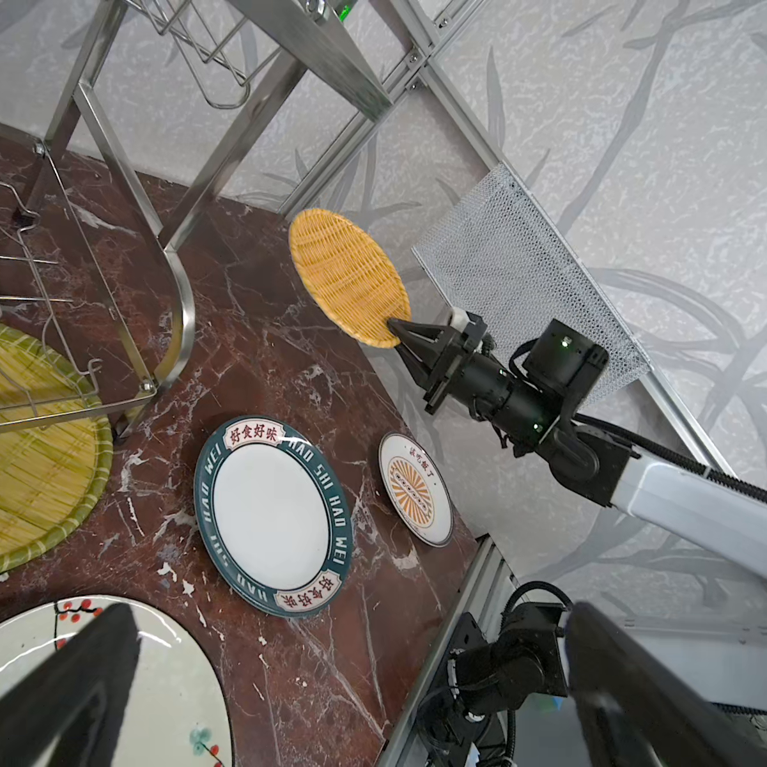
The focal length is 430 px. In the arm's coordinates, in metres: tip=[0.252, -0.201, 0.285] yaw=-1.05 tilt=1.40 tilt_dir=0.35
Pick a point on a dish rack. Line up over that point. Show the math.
Dish rack: at (304, 27)
Going straight down, the gripper lands: below the image
Gap right in the image ≈ -0.074 m
Gap up in the image ≈ 0.147 m
Image right, in the arm's axes = (cos(yaw), sin(yaw)) = (cos(-1.05), sin(-1.05)) = (0.498, -0.867)
Image up, in the arm's axes = (-sin(yaw), cos(yaw)) = (0.867, 0.498)
Move = gap right · image right + gap up · image up = -0.074 · (0.498, -0.867) + 0.147 · (0.867, 0.498) = (0.091, 0.137) m
Goal = tip + move = (0.252, -0.201) + (0.091, 0.137) = (0.343, -0.064) m
Distance to move = √(0.091² + 0.137²) = 0.164 m
Lined up before moving (within 0.02 m)? 0.164 ≥ 0.02, so no
